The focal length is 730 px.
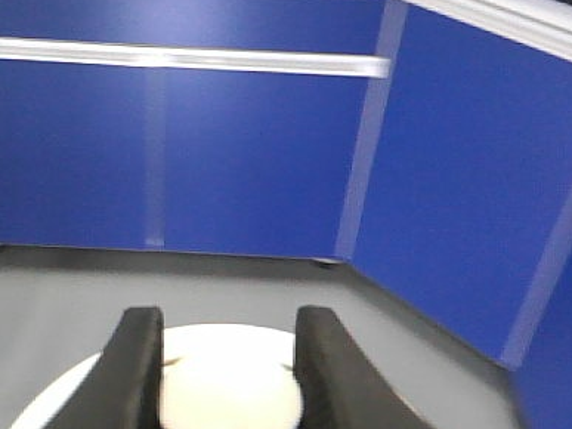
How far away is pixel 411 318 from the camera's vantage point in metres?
1.602

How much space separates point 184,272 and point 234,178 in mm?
342

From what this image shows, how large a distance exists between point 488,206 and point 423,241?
17.7 centimetres

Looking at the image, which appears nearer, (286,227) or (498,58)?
(498,58)

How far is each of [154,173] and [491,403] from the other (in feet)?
2.550

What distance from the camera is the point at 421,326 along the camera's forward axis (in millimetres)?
1589

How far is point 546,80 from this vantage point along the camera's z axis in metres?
1.080

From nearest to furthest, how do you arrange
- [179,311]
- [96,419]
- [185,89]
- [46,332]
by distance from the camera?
[96,419], [185,89], [46,332], [179,311]

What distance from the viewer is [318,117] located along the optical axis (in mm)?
1325

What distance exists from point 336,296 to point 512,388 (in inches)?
15.48

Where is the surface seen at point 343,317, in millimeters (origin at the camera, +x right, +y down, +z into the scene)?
(122, 220, 1585)

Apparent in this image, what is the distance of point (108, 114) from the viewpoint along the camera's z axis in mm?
1312

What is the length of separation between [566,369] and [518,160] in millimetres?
326

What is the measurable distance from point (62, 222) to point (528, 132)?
894mm

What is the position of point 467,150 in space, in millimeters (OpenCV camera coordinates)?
(298, -107, 1226)

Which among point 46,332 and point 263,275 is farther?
point 263,275

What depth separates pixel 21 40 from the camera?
1.224m

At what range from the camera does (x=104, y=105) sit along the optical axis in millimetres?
1302

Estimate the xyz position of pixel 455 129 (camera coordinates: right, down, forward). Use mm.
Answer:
(280, -142, 1230)

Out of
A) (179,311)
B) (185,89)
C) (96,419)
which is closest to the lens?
(96,419)

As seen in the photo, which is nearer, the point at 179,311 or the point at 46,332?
the point at 46,332

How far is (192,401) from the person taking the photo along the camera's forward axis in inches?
4.23

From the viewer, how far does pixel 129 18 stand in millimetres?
1204
